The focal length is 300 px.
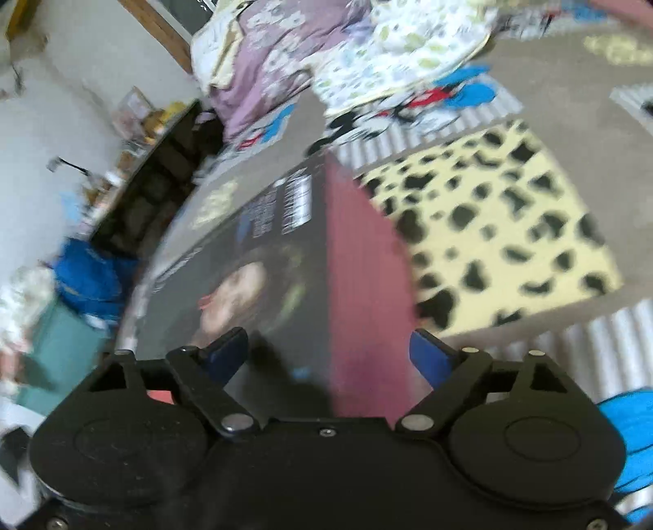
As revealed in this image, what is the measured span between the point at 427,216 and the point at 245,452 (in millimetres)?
304

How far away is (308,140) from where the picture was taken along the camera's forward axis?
0.618 meters

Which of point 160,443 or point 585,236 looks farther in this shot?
point 585,236

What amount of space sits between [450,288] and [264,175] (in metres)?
0.505

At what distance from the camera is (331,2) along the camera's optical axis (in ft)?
2.727

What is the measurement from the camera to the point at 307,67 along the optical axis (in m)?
0.828

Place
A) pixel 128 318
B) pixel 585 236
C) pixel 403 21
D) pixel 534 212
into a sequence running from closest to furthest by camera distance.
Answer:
pixel 585 236
pixel 534 212
pixel 403 21
pixel 128 318

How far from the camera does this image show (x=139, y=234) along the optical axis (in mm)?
1665

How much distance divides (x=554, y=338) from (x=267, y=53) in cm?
110.8

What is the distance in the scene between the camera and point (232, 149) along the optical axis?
0.943 m

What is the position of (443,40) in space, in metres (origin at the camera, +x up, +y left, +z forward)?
(0.444, -0.230, 0.453)

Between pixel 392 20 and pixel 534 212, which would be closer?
pixel 534 212

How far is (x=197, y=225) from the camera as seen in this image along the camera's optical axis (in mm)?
716

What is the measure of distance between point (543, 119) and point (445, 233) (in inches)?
8.87

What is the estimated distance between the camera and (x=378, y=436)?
0.173ft

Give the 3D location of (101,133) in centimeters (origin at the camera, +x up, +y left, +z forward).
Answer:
(89.0, 155.6, 151.2)

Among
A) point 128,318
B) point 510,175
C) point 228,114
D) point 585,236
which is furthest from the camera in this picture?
point 228,114

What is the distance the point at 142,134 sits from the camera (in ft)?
5.092

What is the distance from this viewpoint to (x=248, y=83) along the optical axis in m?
0.929

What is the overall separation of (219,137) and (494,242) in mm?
1501

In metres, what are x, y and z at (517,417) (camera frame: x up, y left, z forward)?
(-0.033, -0.041, 0.050)

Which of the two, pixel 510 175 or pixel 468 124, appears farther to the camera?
pixel 468 124

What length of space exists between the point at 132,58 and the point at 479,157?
2034mm
